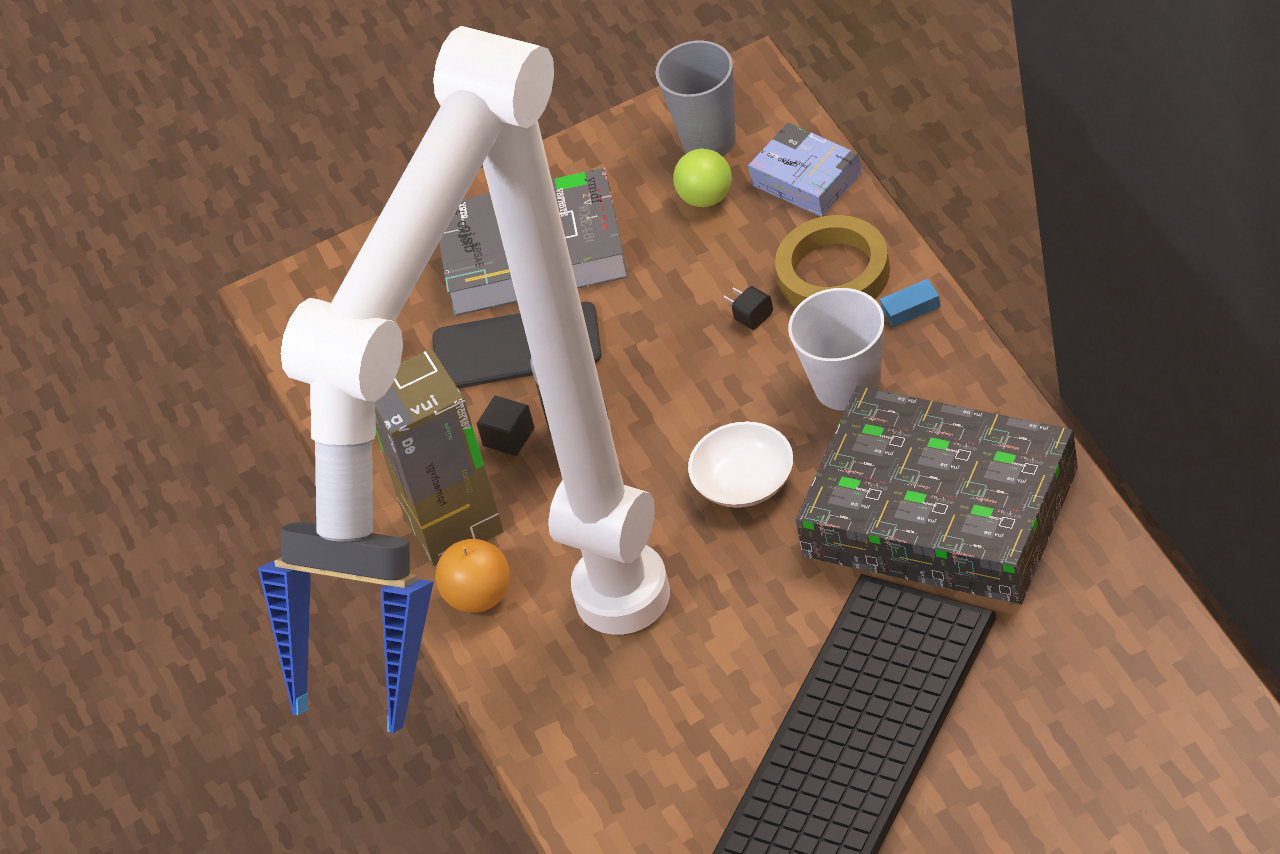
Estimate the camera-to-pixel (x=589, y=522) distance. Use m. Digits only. 3.58
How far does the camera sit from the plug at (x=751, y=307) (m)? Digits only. 3.86
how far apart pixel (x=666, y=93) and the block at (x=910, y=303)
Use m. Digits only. 0.33
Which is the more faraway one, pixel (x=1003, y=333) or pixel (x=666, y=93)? pixel (x=1003, y=333)
